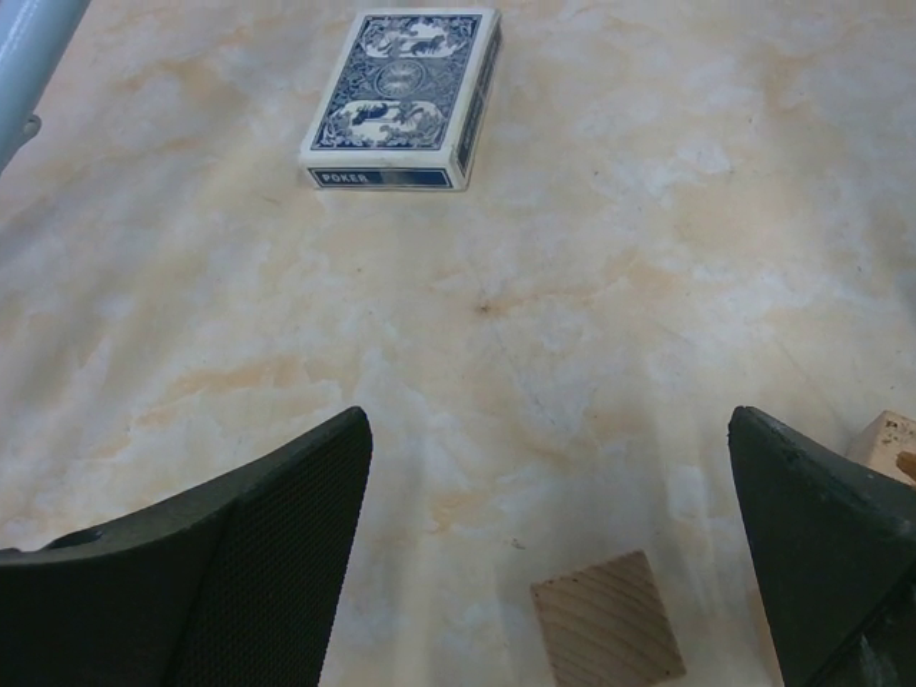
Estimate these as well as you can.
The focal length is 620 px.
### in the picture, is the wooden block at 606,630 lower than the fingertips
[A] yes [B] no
[A]

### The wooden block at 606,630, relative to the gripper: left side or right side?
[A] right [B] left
[A]

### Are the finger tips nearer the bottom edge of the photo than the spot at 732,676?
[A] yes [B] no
[B]

